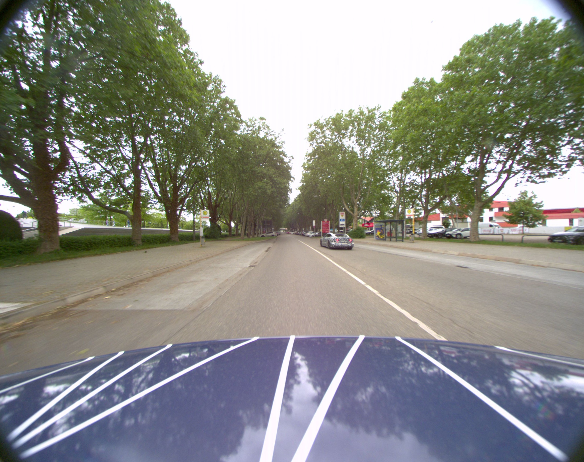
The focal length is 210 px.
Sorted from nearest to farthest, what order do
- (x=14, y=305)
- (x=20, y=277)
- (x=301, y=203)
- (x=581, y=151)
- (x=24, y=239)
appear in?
(x=14, y=305)
(x=20, y=277)
(x=24, y=239)
(x=581, y=151)
(x=301, y=203)

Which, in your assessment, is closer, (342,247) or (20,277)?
(20,277)

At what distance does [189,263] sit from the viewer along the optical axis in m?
10.4

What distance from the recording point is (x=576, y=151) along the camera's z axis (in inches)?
715

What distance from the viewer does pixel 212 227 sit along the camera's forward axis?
1523 inches

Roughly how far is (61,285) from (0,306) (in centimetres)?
180

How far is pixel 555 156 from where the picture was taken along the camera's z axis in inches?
705

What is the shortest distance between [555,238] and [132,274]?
1137 inches

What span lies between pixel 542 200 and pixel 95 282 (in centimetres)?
5414

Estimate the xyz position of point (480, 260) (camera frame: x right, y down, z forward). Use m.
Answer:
(9.20, 1.35, 10.07)

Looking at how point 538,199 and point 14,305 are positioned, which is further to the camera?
point 538,199

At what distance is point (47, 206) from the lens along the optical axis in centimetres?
1142

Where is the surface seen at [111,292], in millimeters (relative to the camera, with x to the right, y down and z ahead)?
(-5061, 1636, 5717)

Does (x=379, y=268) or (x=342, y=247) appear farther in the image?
(x=342, y=247)

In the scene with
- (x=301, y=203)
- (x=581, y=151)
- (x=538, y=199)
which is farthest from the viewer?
(x=301, y=203)

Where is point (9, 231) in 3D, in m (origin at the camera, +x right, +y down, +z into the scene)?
(-15.15, -0.10, 10.94)

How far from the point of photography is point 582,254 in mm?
10108

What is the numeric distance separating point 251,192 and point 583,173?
30340 millimetres

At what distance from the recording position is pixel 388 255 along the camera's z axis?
12680 millimetres

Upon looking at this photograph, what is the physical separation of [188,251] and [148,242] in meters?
8.58

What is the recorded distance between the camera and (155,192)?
81.2 feet

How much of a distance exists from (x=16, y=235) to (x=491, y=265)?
944 inches

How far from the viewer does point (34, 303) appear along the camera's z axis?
15.1ft
